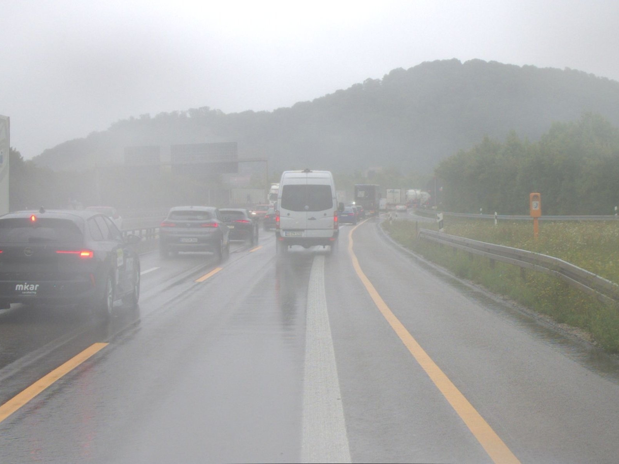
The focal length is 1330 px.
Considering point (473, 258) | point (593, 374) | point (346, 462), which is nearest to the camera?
point (346, 462)

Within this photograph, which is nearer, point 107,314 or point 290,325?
point 107,314

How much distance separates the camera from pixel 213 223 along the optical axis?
123ft

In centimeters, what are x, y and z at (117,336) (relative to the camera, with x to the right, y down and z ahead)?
(-235, 128, 1629)

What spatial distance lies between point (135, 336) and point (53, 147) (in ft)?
8.27

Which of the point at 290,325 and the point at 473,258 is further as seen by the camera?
the point at 290,325

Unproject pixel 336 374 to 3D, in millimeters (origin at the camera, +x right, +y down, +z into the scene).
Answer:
(239, 1260, 11819)

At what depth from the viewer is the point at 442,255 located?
38.6 m

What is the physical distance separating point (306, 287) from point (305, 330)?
4.15ft

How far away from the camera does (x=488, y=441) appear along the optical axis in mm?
8462

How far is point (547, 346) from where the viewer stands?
14231 millimetres

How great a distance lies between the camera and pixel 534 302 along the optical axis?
21.3 metres

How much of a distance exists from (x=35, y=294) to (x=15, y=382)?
114cm

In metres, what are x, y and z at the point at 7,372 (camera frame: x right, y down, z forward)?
(-3.63, 1.69, 16.04)

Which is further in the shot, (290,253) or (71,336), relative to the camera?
(290,253)

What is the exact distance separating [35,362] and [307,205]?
24.4 m

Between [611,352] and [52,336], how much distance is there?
6.63m

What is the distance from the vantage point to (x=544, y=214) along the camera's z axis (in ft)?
151

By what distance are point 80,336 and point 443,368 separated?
5503 millimetres

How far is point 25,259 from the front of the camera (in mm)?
16169

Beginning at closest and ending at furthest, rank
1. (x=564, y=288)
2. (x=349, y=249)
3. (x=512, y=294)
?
(x=564, y=288) < (x=512, y=294) < (x=349, y=249)

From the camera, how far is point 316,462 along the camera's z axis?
7826mm

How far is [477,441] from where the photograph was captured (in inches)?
340
